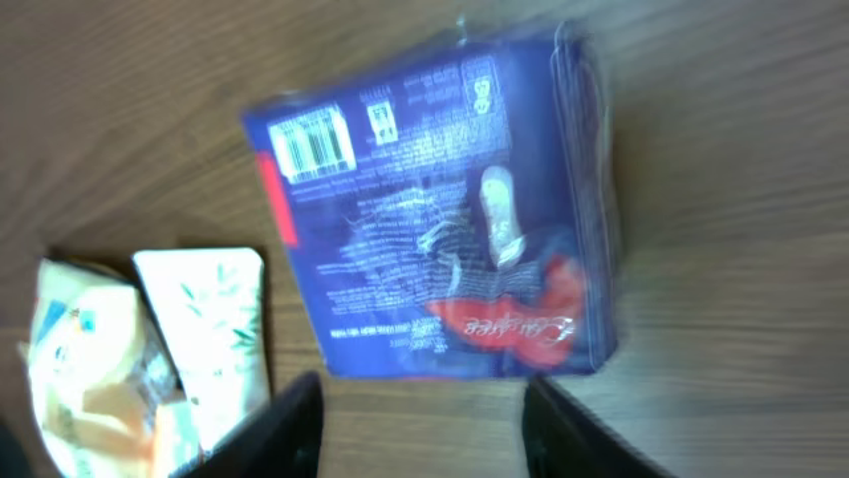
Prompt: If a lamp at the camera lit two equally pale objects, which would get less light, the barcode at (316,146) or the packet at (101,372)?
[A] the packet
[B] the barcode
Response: A

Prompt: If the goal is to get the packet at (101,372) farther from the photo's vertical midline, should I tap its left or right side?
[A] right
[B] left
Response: A

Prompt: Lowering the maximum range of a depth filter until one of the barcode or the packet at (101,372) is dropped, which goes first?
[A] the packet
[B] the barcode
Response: A

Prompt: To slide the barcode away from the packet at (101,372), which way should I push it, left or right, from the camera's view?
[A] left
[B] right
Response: B

